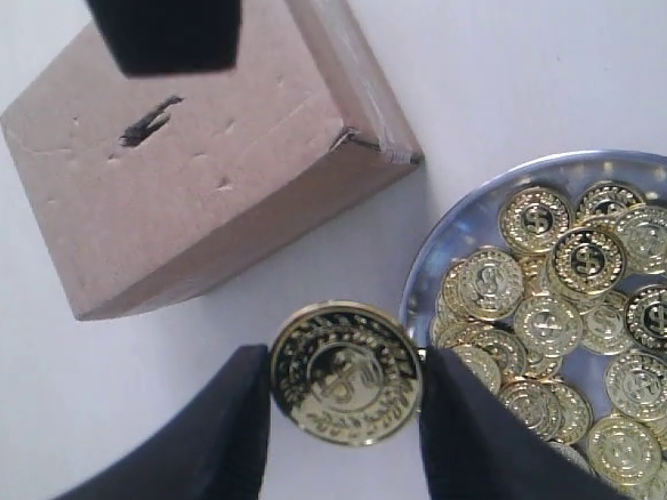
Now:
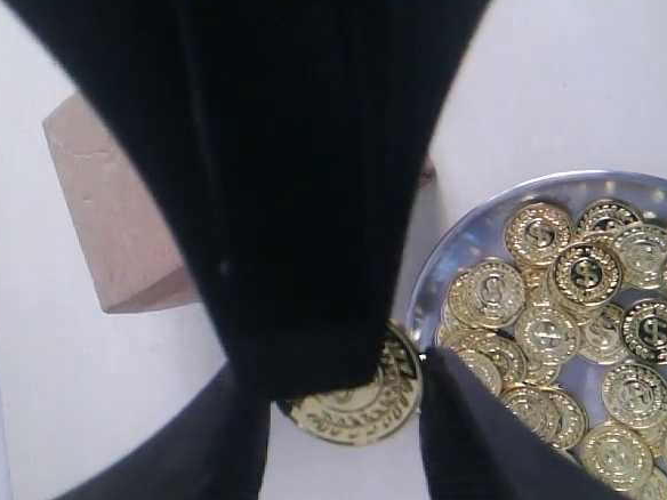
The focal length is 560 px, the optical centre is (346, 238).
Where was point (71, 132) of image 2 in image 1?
[30, 128]
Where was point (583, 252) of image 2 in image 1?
[583, 238]
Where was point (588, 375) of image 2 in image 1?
[592, 366]
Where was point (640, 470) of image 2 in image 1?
[648, 464]
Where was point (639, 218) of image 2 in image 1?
[641, 200]
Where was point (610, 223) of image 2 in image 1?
[611, 205]
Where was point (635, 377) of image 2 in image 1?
[641, 367]
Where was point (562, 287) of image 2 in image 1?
[562, 275]
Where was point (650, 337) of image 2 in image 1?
[656, 325]
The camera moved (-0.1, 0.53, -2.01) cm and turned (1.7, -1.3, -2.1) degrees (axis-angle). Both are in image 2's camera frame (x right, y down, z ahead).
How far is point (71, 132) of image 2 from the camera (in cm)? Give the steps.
Match in image 1: (30, 128)
Lens distortion: small
Without the rotation = (30, 128) rotated by (-1.7, 1.3, 2.1) degrees = (52, 135)
Disparity in x = 52 - 71 = -19 px
Pixels from centre = 52 - 346 = -294 px
Depth = (focal length · move right - pixels from centre · move ahead) / disparity = (560 · (-0.1) - (-294) · (-2.01)) / (-19) = (-56 - 590.94) / (-19) = -646.94 / (-19) = 34.0 cm
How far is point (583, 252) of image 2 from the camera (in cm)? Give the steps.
Match in image 1: (583, 238)
Lens distortion: small
Without the rotation = (583, 238) rotated by (-1.7, 1.3, 2.1) degrees = (598, 264)
Disparity in x = 598 - 583 = 15 px
Pixels from centre = 598 - 346 = 252 px
Depth = (focal length · move right - pixels from centre · move ahead) / disparity = (560 · (-0.1) - 252 · (-2.01)) / 15 = (-56 - (-506.52)) / 15 = 450.52 / 15 = 30.0 cm
